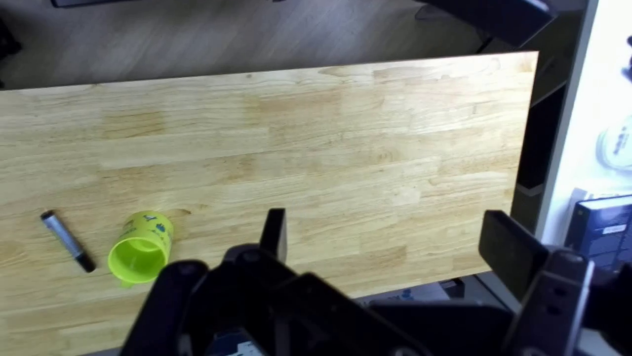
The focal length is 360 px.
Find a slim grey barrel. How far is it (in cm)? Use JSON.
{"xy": [64, 237], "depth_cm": 60.9}
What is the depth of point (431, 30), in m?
1.455
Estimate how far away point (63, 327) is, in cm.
69.1
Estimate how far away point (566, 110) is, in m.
0.806
